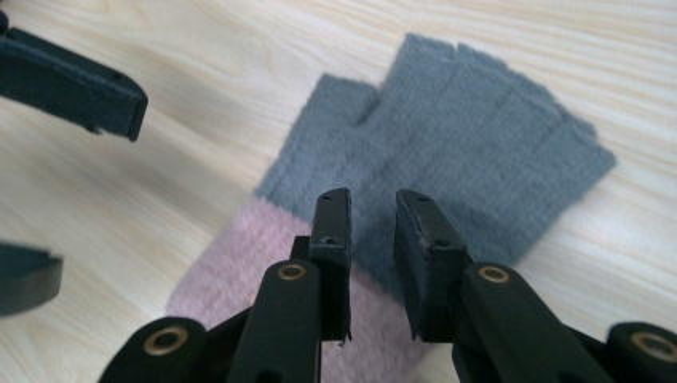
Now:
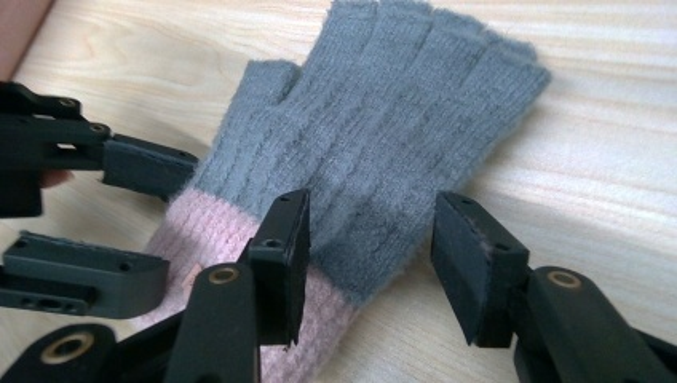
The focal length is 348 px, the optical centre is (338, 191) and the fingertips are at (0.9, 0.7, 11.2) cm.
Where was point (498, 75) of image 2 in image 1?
[570, 151]
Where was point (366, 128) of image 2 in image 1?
[445, 175]
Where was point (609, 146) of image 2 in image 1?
[646, 230]
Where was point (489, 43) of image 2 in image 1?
[562, 118]
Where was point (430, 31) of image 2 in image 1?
[510, 93]
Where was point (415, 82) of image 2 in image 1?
[493, 139]
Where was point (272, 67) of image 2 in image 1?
[352, 87]
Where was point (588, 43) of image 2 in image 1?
[636, 134]
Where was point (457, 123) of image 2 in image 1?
[531, 187]
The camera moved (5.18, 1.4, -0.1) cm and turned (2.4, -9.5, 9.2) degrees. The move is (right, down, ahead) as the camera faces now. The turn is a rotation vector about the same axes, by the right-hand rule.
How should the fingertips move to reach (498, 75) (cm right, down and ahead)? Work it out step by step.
In image 1: (570, 151)
Lens distortion: small
Without the rotation = (570, 151) rotated by (-2.4, 9.5, -9.2) degrees = (652, 115)
Disparity in x = 652 − 498 = 154 px
Pixels from centre = 652 − 338 = 314 px
Depth = (focal length × move right − pixels from centre × move ahead) / disparity = (348 × 5.18 − 314 × (-0.1)) / 154 = (1802.64 − (-31.4)) / 154 = 1834.04 / 154 = 11.9 cm
Right of the camera = (x − centre x) × depth / focal length = (498 − 338) × 11.9 / 348 = 5.5 cm
Down from the camera = (y − centre y) × depth / focal length = (75 − 191) × 11.9 / 348 = -4.0 cm
Offset = (right, down, depth) − fingertips = (5.5, -4.0, 11.9) − (0.9, 0.7, 11.2) = (4.6, -4.7, 0.7) cm
Between the fingers? no
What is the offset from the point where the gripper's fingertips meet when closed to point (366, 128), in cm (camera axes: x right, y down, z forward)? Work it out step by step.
In image 1: (445, 175)
Lens distortion: small
Without the rotation = (445, 175) rotated by (-2.4, 9.5, -9.2) degrees = (509, 166)
Disparity in x = 509 − 366 = 143 px
Pixels from centre = 509 − 338 = 171 px
Depth = (focal length × move right − pixels from centre × move ahead) / disparity = (348 × 5.18 − 171 × (-0.1)) / 143 = (1802.64 − (-17.1)) / 143 = 1819.74 / 143 = 12.7 cm
Right of the camera = (x − centre x) × depth / focal length = (366 − 338) × 12.7 / 348 = 1.0 cm
Down from the camera = (y − centre y) × depth / focal length = (128 − 191) × 12.7 / 348 = -2.3 cm
Offset = (right, down, depth) − fingertips = (1.0, -2.3, 12.7) − (0.9, 0.7, 11.2) = (0.1, -3.0, 1.5) cm
Between the fingers? no
